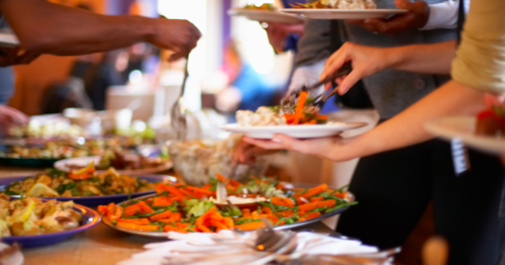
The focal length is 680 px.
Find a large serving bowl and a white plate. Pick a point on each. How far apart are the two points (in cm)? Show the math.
Large serving bowl: pixel (210, 161), depth ≈ 151.3 cm
White plate: pixel (294, 129), depth ≈ 116.8 cm
Offset in the image plane ≈ 18.0 cm
Depth offset = 151.3 − 116.8 = 34.5 cm
Total distance = √(offset in the image plane² + depth offset²) = √(18.0² + 34.5²) = 38.9 cm
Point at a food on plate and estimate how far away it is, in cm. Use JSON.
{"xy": [223, 217], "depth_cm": 111.7}
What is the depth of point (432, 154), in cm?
144.2
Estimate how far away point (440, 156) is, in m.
1.417
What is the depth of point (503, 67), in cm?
94.4
